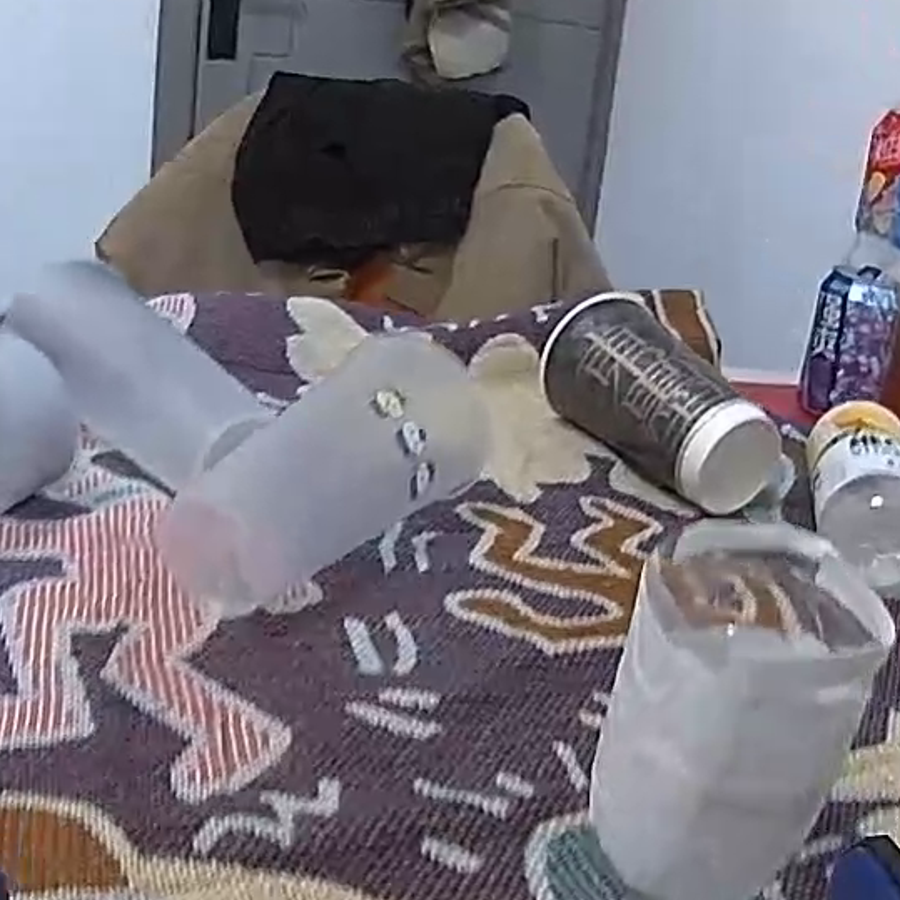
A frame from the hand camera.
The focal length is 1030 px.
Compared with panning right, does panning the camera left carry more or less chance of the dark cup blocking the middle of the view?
Less
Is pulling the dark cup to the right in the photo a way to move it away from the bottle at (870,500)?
No
